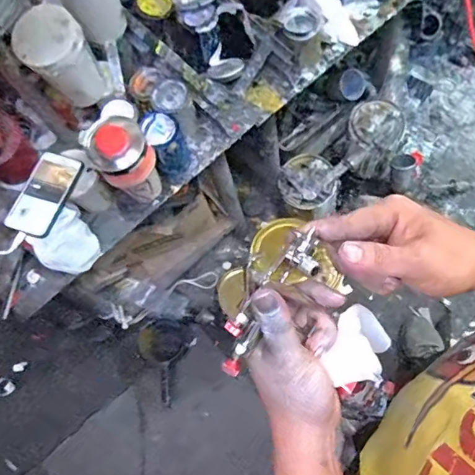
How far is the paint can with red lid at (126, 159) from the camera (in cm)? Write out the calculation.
Edges: (99, 120), (149, 202)
Physical span parallel to the image plane ≈ 17.6 cm
Span in pixels = √((149 - 99)² + (202 - 120)²) = 96 px
Focal length ≈ 460 px
Distance from the camera = focal length × physical span / span in pixels = 460 × 17.6 / 96 = 84.3 cm
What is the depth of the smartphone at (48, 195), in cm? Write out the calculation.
Edges: (66, 156), (23, 233)
Physical span parallel to the image plane ≈ 15.4 cm
Span in pixels = √((66 - 23)² + (233 - 156)²) = 88 px
Distance from the camera = focal length × physical span / span in pixels = 460 × 15.4 / 88 = 80.5 cm
